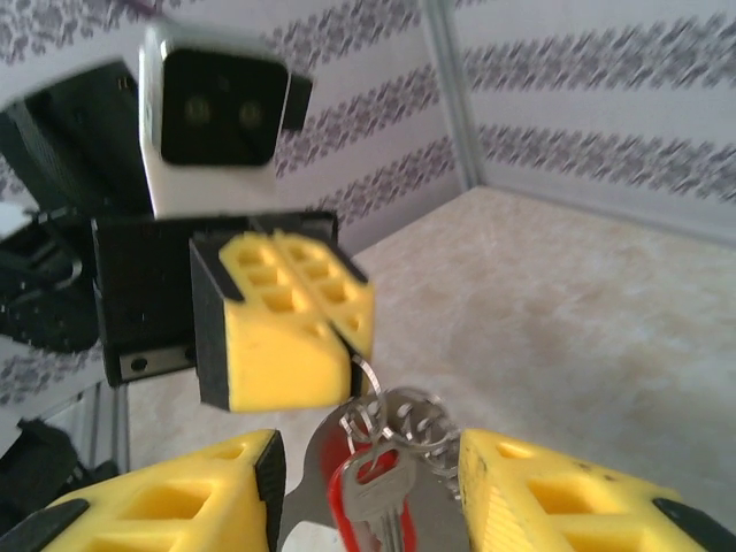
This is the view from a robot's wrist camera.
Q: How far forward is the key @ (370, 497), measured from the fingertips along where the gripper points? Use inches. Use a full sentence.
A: The axial distance from the jaws to the key @ (370, 497) is 0.6 in.
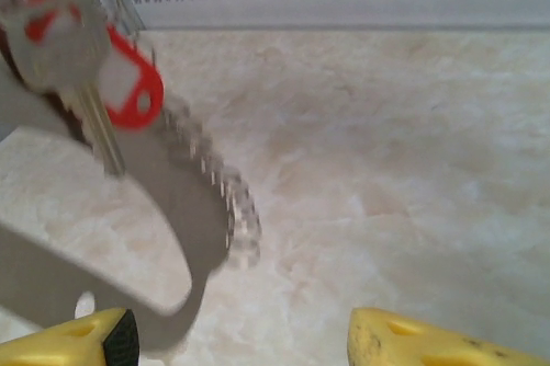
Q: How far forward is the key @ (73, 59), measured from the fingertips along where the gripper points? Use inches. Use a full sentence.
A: The axial distance from the jaws to the key @ (73, 59) is 1.5 in.
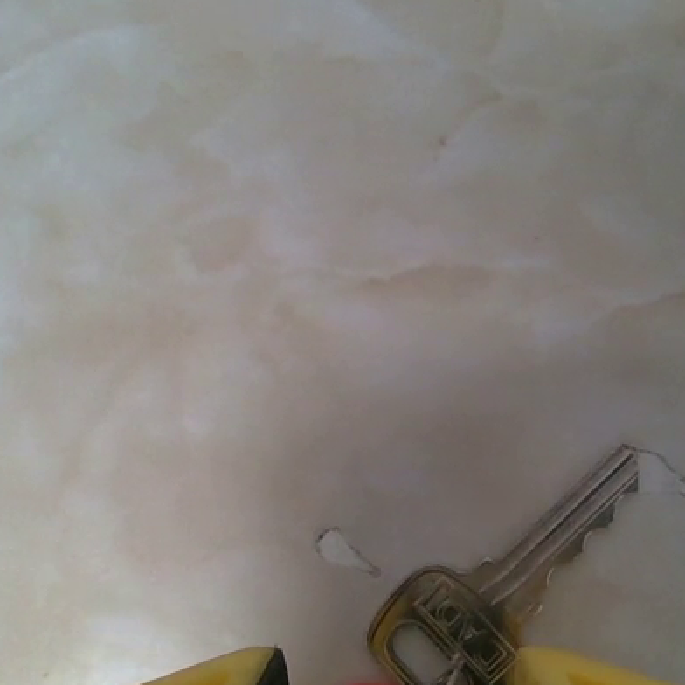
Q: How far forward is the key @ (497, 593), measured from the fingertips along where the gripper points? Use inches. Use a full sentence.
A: The axial distance from the jaws to the key @ (497, 593) is 0.7 in.
